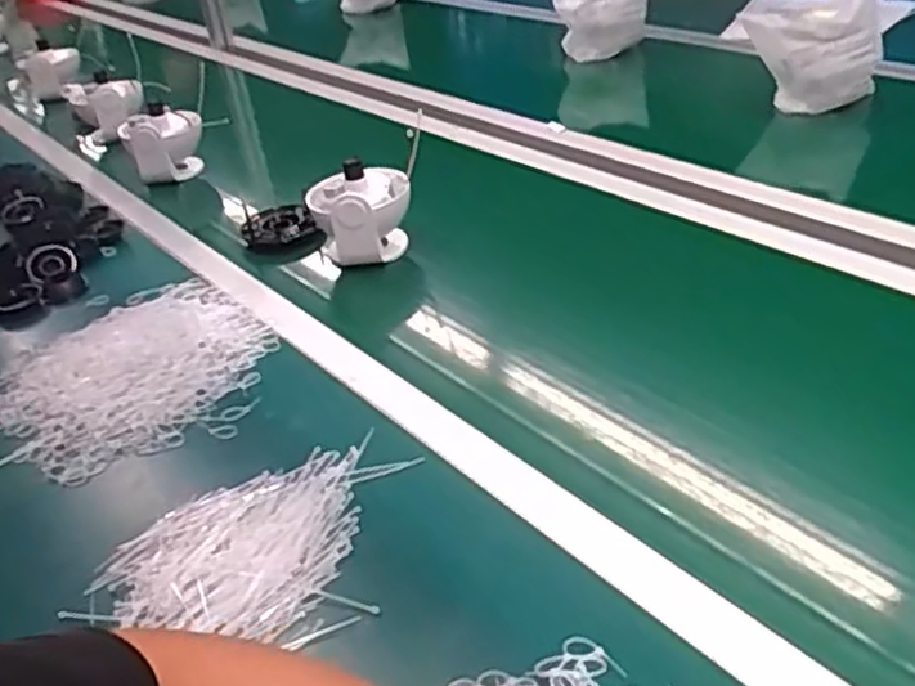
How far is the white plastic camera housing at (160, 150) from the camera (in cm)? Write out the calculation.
Edges: (117, 133), (202, 133)
Physical span ≈ 12.5 cm
Span in pixels = 202 - 117 = 85 px
Focal length ≈ 890 px
Distance = focal length · physical span / span in pixels = 890 · 12.5 / 85 = 130.9 cm
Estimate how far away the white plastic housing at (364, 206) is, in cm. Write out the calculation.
Edges: (356, 158), (356, 266)
Physical span ≈ 12.5 cm
Span in pixels = 266 - 158 = 108 px
Distance = focal length · physical span / span in pixels = 890 · 12.5 / 108 = 103.0 cm
